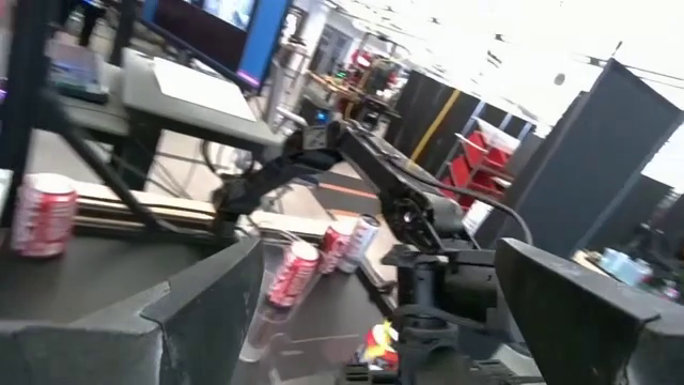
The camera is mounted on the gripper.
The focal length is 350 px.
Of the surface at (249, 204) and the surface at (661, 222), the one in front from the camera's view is the surface at (249, 204).
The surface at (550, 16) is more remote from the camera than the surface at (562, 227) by 3.09 m.
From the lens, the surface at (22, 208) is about 0.50 m away.
